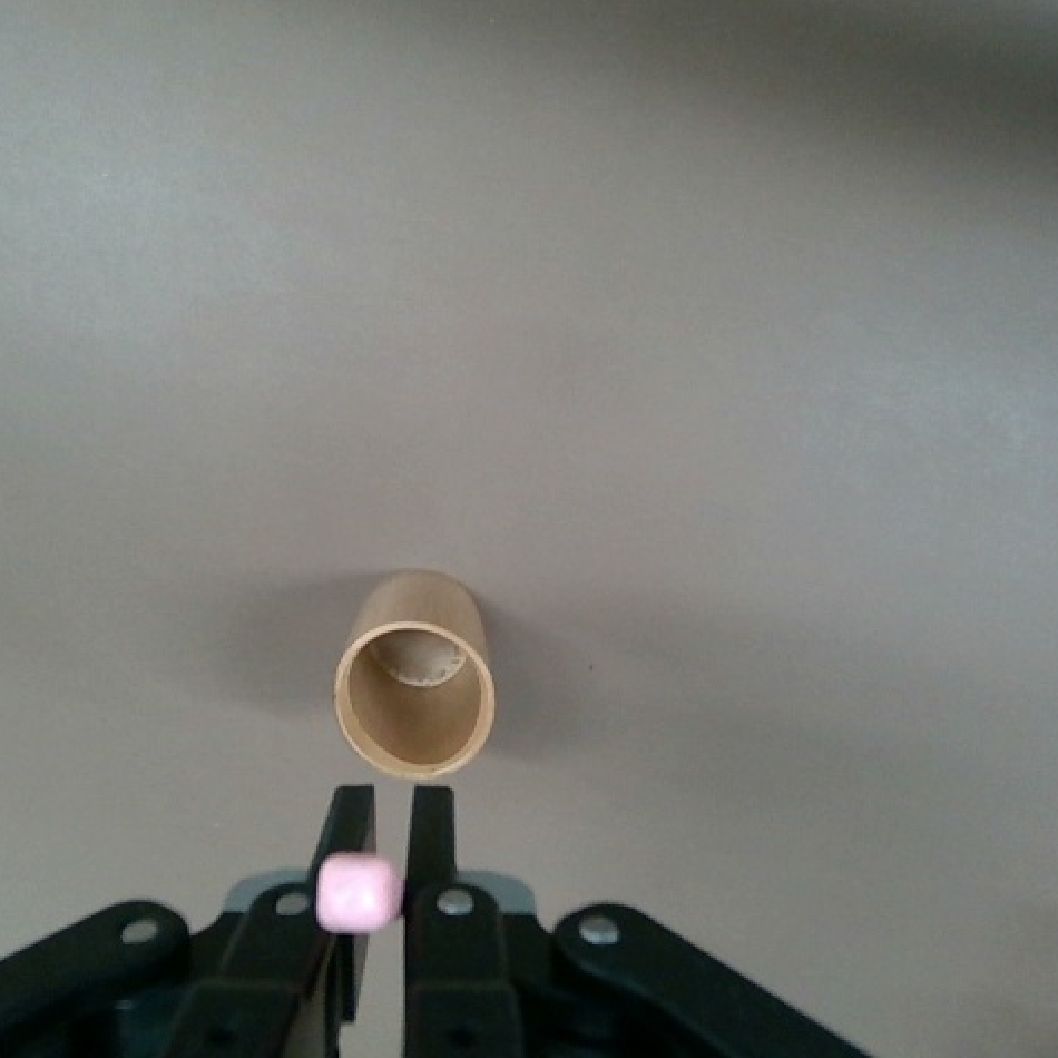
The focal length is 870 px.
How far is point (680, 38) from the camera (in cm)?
48.5
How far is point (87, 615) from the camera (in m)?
0.536
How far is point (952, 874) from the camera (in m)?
0.571
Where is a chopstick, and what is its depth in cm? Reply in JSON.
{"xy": [357, 892], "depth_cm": 11.8}
